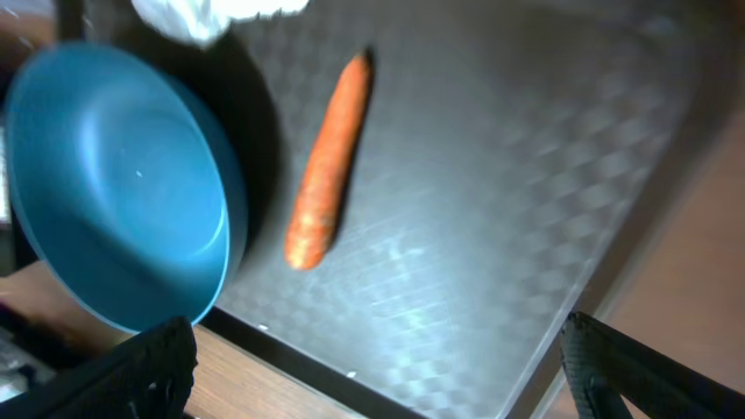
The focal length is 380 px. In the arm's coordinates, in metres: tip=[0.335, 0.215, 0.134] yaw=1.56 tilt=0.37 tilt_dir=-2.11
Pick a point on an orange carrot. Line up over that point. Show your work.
Orange carrot: at (319, 196)
Spot straight below the gripper: (447, 211)
Offset right in the image ≈ -0.072 m
Offset up in the image ≈ 0.009 m
Image right, in the arm's axes = (cos(yaw), sin(yaw)) = (cos(1.56), sin(1.56)) = (0.011, 1.000)
Image up, in the arm's axes = (-sin(yaw), cos(yaw)) = (-1.000, 0.011)
Move = offset right * image right + offset up * image up = -0.072 * (0.011, 1.000) + 0.009 * (-1.000, 0.011) = (-0.010, -0.072) m
Target = tip + move = (0.335, 0.215) + (-0.010, -0.072) = (0.325, 0.143) m
Length of the move = sqrt((-0.010)^2 + (-0.072)^2) = 0.073 m
Lined up to begin with (within 0.02 m)? 0.073 >= 0.02, so no
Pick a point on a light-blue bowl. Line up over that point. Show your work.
Light-blue bowl: at (128, 191)
Spot straight below the gripper: (447, 211)
Offset right in the image ≈ -0.257 m
Offset up in the image ≈ -0.004 m
Image right, in the arm's axes = (cos(yaw), sin(yaw)) = (cos(1.56), sin(1.56)) = (0.011, 1.000)
Image up, in the arm's axes = (-sin(yaw), cos(yaw)) = (-1.000, 0.011)
Move = offset right * image right + offset up * image up = -0.257 * (0.011, 1.000) + (-0.004) * (-1.000, 0.011) = (0.001, -0.257) m
Target = tip + move = (0.335, 0.215) + (0.001, -0.257) = (0.336, -0.042) m
Length of the move = sqrt(0.001^2 + (-0.257)^2) = 0.257 m
Lined up to begin with (within 0.02 m)? 0.257 >= 0.02, so no
